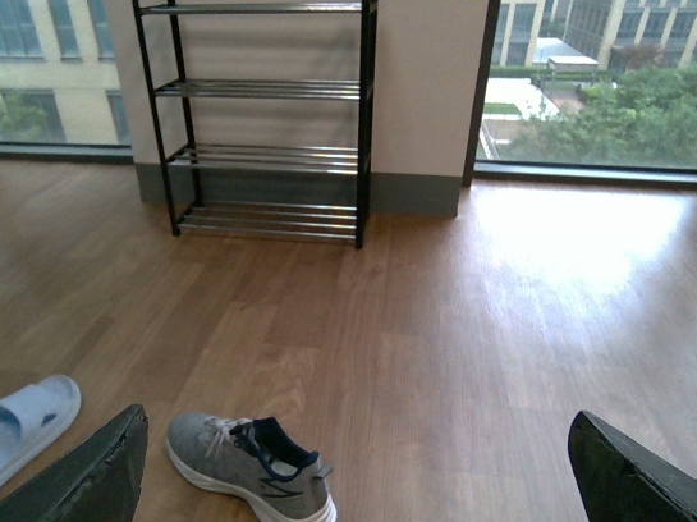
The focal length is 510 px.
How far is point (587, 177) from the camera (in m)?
1.63
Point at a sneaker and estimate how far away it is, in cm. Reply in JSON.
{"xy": [251, 474], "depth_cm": 60.5}
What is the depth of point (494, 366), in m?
0.91
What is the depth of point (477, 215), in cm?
148.4
